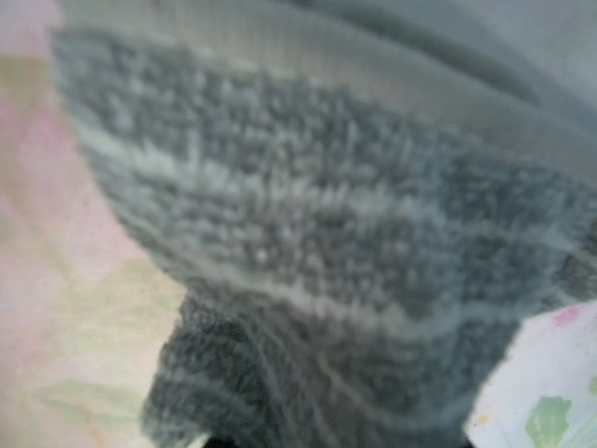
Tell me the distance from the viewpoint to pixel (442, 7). Roughly 6.3 centimetres from the viewpoint.
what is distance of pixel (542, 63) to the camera Roughly 6.9 centimetres from the viewpoint.
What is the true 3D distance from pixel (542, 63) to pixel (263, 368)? approx 11.0 centimetres
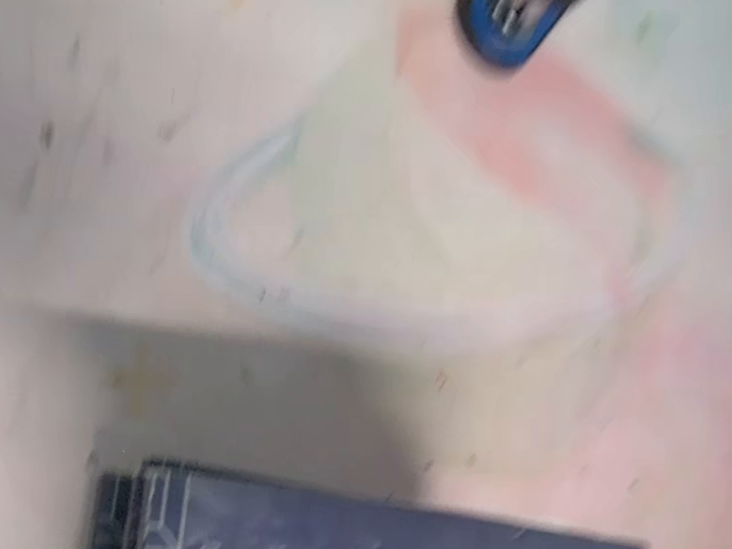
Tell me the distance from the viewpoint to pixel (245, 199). Roughly 24.8 centimetres from the viewpoint.
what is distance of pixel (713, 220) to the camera Roughly 38.4 centimetres from the viewpoint.
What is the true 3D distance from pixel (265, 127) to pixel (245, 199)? approx 2.9 centimetres
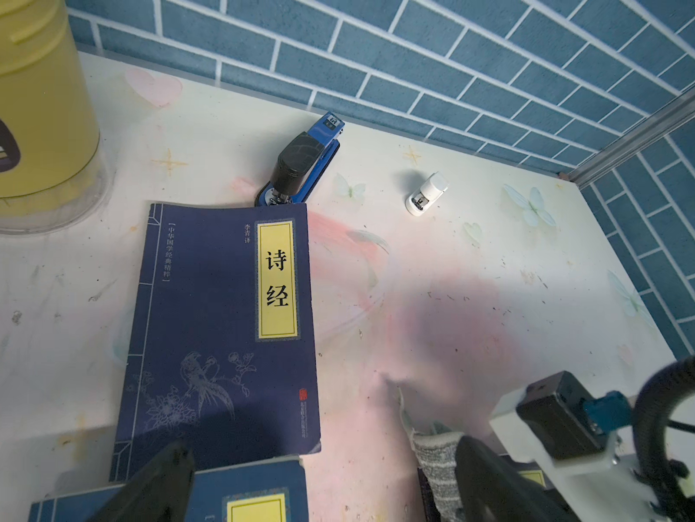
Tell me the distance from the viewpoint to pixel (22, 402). Roughly 15.2 centimetres from the viewpoint.
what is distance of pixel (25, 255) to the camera Roughly 18.4 centimetres from the viewpoint.
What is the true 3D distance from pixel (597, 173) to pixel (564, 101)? approx 24.3 centimetres
